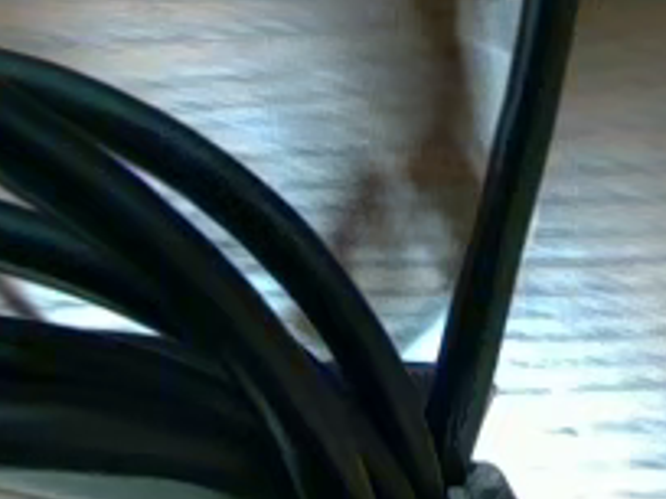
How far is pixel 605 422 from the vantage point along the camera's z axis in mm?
145

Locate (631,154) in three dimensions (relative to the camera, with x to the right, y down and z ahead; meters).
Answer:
(0.038, -0.012, 0.132)

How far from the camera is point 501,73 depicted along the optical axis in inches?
5.16

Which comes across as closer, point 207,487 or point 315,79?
point 207,487

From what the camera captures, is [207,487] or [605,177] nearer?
[207,487]

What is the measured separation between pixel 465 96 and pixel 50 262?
0.203ft

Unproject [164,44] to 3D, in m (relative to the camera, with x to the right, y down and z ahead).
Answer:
(-0.021, -0.026, 0.135)

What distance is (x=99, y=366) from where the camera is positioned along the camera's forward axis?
0.287 feet

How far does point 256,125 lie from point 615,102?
0.150ft

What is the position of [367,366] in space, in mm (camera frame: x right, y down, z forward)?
(3, 11, 97)

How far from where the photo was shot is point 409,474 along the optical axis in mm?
96

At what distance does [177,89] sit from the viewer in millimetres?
137

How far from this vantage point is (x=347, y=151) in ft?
0.45

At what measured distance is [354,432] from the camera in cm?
9.0

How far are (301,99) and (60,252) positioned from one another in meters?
0.05

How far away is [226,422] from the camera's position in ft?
0.29

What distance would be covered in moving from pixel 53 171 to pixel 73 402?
0.061 ft

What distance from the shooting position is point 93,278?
0.09 meters

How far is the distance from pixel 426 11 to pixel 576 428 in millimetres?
61
